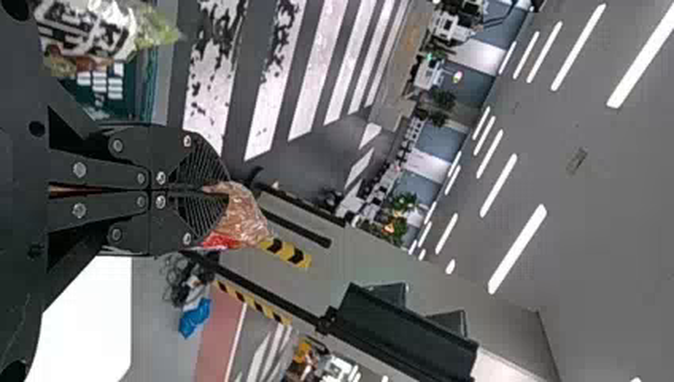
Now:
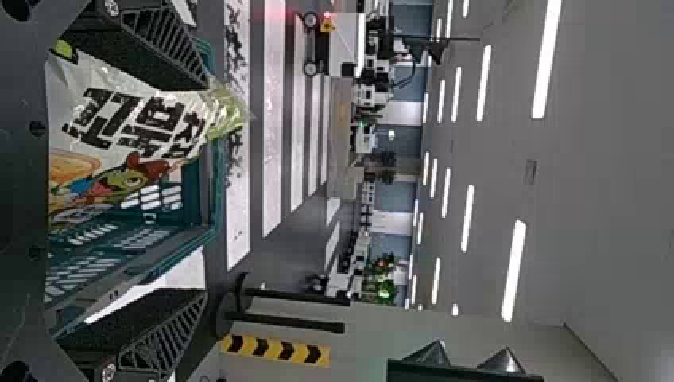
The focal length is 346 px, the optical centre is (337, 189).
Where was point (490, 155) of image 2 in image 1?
[547, 130]
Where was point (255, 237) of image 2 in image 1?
[279, 138]
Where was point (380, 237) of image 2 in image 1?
[410, 176]
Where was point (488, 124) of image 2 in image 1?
[560, 97]
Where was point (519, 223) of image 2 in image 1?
[540, 208]
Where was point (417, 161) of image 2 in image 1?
[476, 113]
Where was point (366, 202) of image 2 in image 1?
[409, 138]
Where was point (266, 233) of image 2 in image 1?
[291, 137]
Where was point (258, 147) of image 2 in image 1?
[305, 50]
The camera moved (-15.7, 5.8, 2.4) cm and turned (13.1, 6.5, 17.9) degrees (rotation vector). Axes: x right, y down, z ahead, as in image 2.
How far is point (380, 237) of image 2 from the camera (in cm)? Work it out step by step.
Same point in image 1: (410, 176)
Lens distortion: small
Without the rotation = (410, 176) rotated by (-13.1, -6.5, -17.9) degrees = (376, 238)
Shift in x = 376 - 380 = -4 px, too small to triangulate
Estimated depth ≈ 1527.8 cm
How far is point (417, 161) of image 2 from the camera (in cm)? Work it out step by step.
Same point in image 1: (476, 113)
Lens distortion: small
Without the rotation = (476, 113) rotated by (-13.1, -6.5, -17.9) degrees = (413, 163)
Shift in x = 413 - 417 = -4 px, too small to triangulate
Estimated depth ≈ 1435.3 cm
